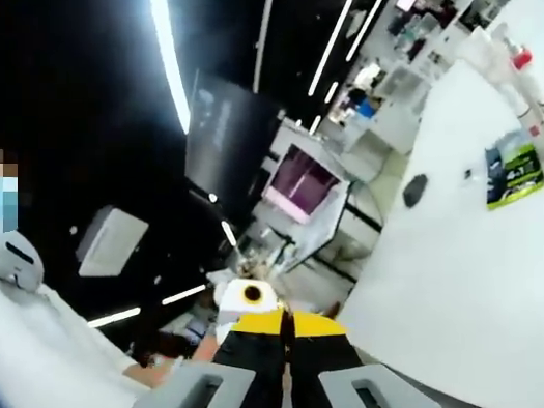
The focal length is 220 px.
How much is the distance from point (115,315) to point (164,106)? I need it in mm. Somewhere around 3753 millimetres.
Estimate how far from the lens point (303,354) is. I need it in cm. 6.5 centimetres from the camera.
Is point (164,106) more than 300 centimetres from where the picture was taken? no
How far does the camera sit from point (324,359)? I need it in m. The camera is 0.061 metres from point (324,359).
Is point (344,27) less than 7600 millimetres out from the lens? yes
